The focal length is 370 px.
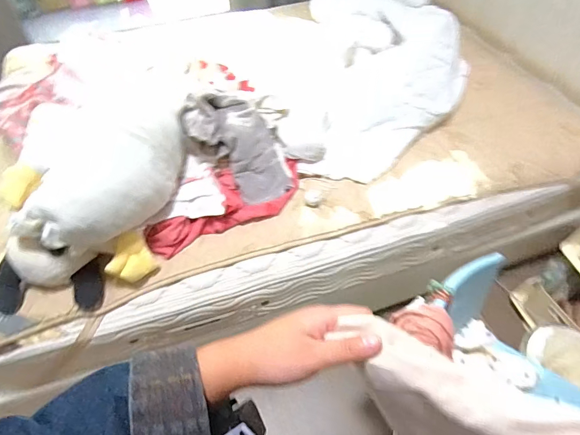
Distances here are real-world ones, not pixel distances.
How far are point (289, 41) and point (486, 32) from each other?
825mm

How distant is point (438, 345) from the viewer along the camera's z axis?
60.2 centimetres

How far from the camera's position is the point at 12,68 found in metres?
1.393

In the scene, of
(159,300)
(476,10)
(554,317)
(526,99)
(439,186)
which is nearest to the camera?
(159,300)

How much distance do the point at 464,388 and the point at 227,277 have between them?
743mm

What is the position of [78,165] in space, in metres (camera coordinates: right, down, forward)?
(-0.448, -0.109, 0.758)

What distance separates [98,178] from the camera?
752mm

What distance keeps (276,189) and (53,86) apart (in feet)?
2.813

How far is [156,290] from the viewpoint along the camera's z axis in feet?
3.008

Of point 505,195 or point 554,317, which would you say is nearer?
point 505,195

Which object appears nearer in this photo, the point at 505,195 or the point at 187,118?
the point at 187,118

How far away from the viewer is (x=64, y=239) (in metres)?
0.751

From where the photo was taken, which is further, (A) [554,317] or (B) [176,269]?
(A) [554,317]

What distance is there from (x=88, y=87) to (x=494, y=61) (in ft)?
4.927

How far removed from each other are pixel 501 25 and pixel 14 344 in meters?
1.943

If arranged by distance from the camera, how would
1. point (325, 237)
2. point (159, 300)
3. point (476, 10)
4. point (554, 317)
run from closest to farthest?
1. point (159, 300)
2. point (325, 237)
3. point (554, 317)
4. point (476, 10)

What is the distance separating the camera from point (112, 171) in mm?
769

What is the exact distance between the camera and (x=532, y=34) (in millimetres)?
1441

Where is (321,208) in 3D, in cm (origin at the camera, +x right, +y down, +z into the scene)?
(8.7, -2.7, 106.4)

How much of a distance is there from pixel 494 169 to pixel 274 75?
74.2 cm

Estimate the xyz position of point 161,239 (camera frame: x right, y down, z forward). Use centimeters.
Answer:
(-32.3, 5.4, 91.2)

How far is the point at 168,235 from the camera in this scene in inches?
36.32

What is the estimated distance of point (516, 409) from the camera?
0.875 feet
